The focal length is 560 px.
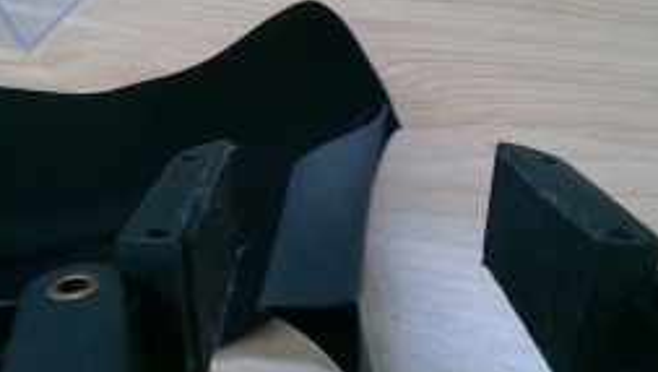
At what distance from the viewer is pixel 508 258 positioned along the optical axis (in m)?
0.096

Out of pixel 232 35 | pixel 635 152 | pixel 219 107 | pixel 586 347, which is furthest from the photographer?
pixel 232 35

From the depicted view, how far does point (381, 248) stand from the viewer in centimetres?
18.5

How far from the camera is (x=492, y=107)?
21.8 cm

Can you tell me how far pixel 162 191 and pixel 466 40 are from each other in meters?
0.192

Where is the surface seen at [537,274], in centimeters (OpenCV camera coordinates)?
(3.1, 1.3, 8.6)

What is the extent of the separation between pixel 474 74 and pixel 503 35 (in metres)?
0.029

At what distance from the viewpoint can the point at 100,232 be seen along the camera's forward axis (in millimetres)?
200

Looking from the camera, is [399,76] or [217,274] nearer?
[217,274]

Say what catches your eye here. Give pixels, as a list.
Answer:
- strap (318, 232)

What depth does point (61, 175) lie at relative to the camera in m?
0.214

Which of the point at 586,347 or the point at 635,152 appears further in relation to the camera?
the point at 635,152

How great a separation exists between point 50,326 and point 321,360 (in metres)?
0.112

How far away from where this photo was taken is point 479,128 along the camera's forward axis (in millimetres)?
213

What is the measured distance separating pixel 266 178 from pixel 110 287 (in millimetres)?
141

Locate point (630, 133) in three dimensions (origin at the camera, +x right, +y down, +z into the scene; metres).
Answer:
(0.109, -0.019, 0.204)

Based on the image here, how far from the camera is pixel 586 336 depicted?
0.075m

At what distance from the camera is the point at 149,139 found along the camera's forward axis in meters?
0.223
